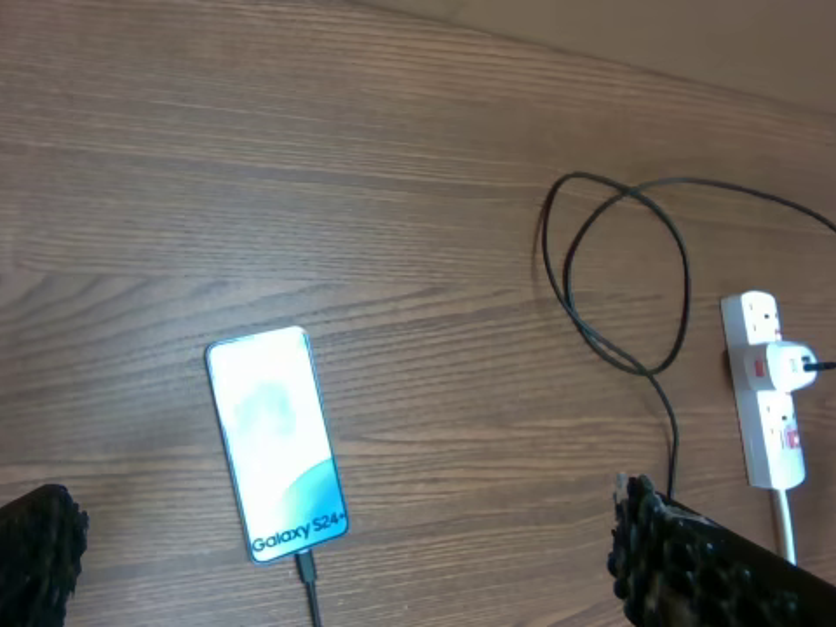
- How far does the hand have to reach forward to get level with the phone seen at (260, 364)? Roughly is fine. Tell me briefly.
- 28 centimetres.
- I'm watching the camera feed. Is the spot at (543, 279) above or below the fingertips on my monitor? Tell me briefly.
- In the camera image, the spot at (543, 279) is above the fingertips.
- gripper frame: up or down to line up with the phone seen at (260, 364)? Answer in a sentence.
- Move down.
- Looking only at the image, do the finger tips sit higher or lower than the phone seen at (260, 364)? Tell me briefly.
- The finger tips are lower in the image.
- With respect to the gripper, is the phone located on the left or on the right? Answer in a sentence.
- Pretty sure it's left.
